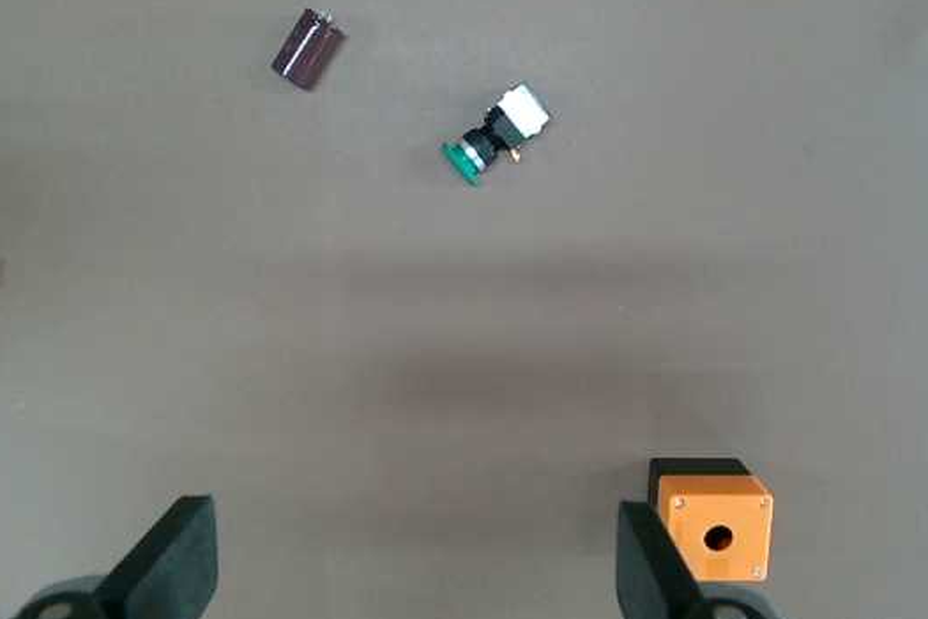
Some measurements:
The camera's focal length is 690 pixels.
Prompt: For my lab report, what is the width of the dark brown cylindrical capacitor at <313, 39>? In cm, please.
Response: Approximately 3.2 cm

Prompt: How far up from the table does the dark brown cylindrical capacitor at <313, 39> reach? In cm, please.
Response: Approximately 2.3 cm

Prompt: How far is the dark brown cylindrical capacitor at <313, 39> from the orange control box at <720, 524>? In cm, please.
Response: Approximately 46.7 cm

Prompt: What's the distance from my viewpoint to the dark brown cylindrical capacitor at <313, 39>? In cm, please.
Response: Approximately 48.9 cm

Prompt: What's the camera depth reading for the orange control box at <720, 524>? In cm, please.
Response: Approximately 51.2 cm

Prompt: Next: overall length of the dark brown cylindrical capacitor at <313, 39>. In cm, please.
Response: Approximately 5.4 cm

